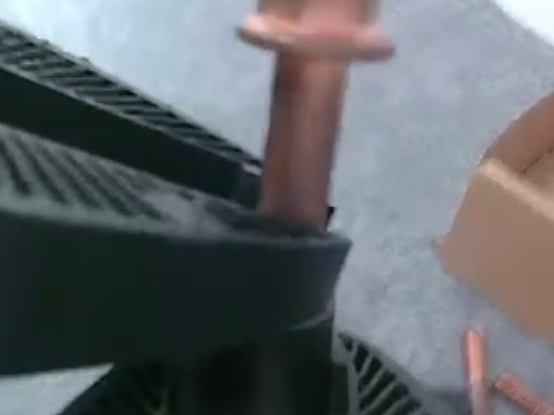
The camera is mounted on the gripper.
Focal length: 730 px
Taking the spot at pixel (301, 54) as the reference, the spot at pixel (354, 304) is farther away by 26.4 centimetres.
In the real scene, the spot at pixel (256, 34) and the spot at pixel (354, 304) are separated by 27.5 centimetres, point to point.
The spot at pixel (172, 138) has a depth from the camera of 11.0 centimetres.
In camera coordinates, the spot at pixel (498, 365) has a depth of 34.0 centimetres.
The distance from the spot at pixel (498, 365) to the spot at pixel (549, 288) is 4.5 centimetres.
